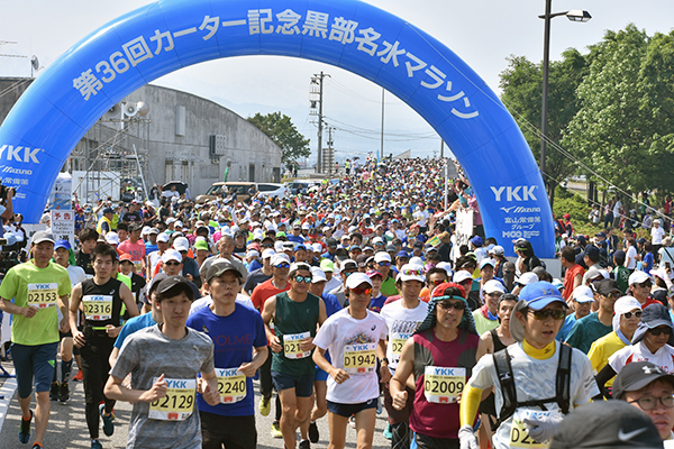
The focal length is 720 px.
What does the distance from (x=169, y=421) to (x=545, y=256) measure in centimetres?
1213

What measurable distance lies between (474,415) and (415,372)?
1194mm

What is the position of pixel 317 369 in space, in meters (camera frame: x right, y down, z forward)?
(-0.17, 1.29, 6.42)

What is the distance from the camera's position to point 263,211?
23.3 m

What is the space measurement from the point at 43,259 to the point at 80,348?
2.94 ft

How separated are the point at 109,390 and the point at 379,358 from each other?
104 inches

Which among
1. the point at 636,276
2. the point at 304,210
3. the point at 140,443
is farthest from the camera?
the point at 304,210

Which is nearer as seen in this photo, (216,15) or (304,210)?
(216,15)

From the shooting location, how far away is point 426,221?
72.7 ft

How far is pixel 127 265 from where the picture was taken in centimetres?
825

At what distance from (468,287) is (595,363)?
2.49 meters

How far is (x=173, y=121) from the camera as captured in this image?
42.5 meters

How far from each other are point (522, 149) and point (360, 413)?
33.4 ft

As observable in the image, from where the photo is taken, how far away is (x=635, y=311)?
5.04 meters

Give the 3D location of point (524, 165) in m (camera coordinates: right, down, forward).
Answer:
(3.75, -1.18, 14.48)

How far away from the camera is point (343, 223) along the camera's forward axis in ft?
62.2

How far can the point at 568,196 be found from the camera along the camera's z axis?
49.4m

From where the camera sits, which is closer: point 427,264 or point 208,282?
point 208,282

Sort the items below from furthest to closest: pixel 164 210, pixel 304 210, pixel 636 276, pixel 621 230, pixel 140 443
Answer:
pixel 621 230, pixel 304 210, pixel 164 210, pixel 636 276, pixel 140 443

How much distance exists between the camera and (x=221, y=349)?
4688mm

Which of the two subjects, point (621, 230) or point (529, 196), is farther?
point (621, 230)

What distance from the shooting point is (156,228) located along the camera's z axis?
12078 mm

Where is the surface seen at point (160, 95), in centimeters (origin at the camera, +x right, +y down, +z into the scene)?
(-1002, -728, 4091)
